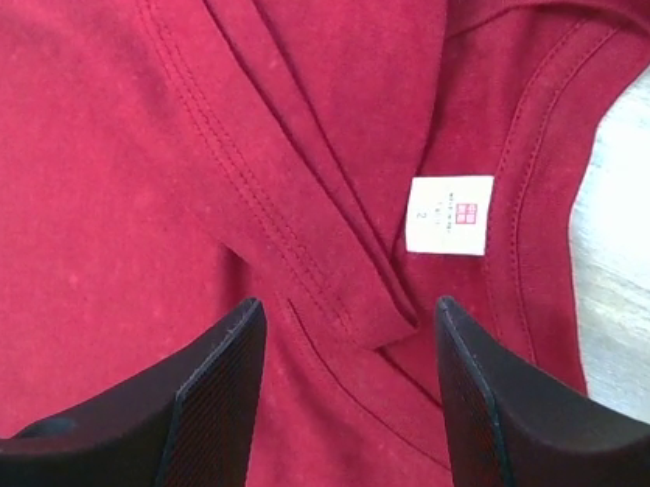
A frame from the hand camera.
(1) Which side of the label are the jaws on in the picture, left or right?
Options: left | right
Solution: left
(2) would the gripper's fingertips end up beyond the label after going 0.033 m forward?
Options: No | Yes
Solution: No
